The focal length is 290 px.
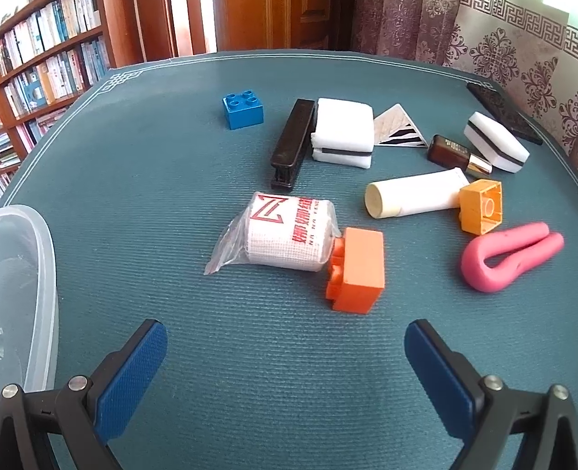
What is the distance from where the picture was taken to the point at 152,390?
11.1 centimetres

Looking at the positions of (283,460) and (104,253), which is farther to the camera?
(104,253)

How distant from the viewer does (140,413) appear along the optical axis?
4.06 inches

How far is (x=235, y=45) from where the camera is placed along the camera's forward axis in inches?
17.75

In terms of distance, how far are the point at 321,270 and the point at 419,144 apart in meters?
0.160

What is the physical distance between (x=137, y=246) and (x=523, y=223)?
0.295m

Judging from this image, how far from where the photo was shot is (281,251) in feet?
0.434

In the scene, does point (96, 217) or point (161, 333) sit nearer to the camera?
point (161, 333)

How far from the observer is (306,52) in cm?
40.8

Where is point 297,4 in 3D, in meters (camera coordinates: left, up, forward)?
(-0.024, 0.571, 0.530)

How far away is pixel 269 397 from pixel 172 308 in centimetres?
6.9

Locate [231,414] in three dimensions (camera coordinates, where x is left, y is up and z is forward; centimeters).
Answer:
(2.6, -8.1, 10.8)

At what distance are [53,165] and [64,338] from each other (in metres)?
0.216

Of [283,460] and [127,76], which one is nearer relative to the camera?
[283,460]

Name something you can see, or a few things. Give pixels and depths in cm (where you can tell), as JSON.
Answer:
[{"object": "wrapped bandage roll", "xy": [290, 234], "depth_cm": 13.0}, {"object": "orange brick", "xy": [358, 269], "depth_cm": 12.2}, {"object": "clear plastic container", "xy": [45, 275]}]

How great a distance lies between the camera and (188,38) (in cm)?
104.4

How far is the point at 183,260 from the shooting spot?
0.157m

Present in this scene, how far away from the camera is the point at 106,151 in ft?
0.756
